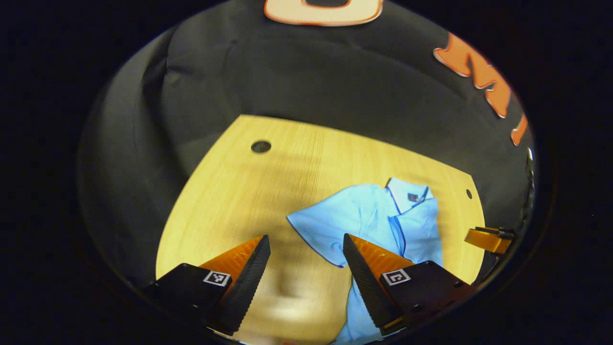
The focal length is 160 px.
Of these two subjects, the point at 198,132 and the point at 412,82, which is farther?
the point at 198,132

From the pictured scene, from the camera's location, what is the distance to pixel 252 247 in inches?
4.45

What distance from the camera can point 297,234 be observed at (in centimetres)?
25.3

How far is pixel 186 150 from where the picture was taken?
1.560 ft

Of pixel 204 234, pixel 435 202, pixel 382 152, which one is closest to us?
pixel 204 234

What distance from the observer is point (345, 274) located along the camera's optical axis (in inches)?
7.99

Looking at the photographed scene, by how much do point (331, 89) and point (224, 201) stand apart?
0.41 m

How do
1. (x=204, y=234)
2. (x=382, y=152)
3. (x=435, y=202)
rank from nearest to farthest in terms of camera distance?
(x=204, y=234) < (x=435, y=202) < (x=382, y=152)

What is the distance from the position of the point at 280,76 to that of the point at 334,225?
435 millimetres

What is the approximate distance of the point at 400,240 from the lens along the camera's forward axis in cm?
23.7

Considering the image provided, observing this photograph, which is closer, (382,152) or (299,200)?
(299,200)

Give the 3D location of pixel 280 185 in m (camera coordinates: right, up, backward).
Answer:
(-0.057, -0.023, -0.321)

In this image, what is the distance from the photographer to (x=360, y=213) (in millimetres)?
274

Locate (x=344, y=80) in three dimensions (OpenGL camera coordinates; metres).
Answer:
(0.093, 0.274, -0.311)

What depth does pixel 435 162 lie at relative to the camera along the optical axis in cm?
40.5

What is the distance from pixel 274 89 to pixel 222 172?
0.30 m

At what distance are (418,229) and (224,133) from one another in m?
0.59

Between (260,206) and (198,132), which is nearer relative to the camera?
(260,206)

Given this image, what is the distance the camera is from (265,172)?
1.114ft

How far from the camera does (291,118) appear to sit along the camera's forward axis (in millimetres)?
462

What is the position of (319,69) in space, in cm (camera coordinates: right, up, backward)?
(3.0, 30.5, -29.8)

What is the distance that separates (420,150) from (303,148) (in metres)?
0.40

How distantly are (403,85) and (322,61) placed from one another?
0.21 meters
